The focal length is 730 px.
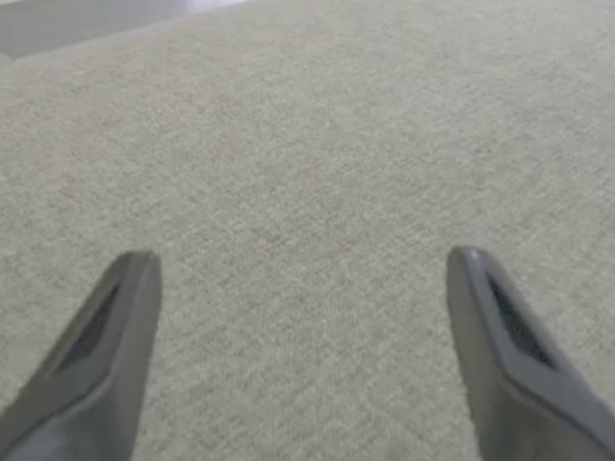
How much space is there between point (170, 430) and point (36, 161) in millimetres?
100

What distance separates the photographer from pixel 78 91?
233mm

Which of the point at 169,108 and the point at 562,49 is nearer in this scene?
the point at 169,108

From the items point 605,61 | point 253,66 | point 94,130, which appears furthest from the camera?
point 605,61

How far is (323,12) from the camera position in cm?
31.7

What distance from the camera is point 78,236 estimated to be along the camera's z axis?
0.17 metres

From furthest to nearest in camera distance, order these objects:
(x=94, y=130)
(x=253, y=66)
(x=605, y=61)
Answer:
(x=605, y=61), (x=253, y=66), (x=94, y=130)

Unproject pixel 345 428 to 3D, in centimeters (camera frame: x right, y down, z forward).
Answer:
(0.7, 3.7, 13.5)

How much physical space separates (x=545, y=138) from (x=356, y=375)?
0.13 metres

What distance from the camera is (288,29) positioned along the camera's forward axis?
0.29 m

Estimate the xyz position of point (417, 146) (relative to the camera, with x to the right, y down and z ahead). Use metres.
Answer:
(0.033, -0.026, 0.223)

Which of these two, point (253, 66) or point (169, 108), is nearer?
point (169, 108)

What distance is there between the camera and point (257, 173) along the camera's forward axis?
0.20 metres

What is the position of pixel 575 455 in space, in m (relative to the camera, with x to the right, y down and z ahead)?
(0.027, 0.023, 0.074)

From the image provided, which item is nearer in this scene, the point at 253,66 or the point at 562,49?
the point at 253,66

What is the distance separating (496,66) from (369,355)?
0.17 meters

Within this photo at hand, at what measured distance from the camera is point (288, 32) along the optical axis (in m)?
0.29

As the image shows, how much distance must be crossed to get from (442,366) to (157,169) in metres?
0.09

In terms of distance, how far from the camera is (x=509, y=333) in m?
0.09

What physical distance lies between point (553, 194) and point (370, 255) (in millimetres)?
66

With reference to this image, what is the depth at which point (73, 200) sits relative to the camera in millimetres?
182

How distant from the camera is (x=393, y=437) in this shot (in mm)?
135

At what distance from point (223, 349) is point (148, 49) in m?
0.16
